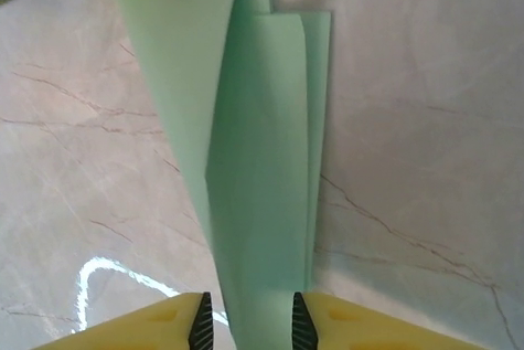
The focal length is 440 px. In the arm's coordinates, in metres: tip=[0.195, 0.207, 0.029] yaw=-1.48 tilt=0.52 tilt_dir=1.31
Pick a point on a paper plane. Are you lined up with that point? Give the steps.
Paper plane: at (256, 161)
Where the gripper would land: (290, 268)
Offset right in the image ~ -0.009 m
Offset up in the image ~ 0.027 m
Image right, in the arm's axes = (cos(yaw), sin(yaw)) = (cos(-1.48), sin(-1.48)) = (0.091, -0.996)
Image up, in the arm's axes = (-sin(yaw), cos(yaw)) = (0.996, 0.091)
Move = offset right * image right + offset up * image up = -0.009 * (0.091, -0.996) + 0.027 * (0.996, 0.091) = (0.026, 0.011) m
New position = tip + move = (0.195, 0.207) + (0.026, 0.011) = (0.221, 0.218) m
Distance to move = sqrt(0.026**2 + 0.011**2) = 0.028 m
Lined up (within 0.02 m)? 0.028 >= 0.02, so no
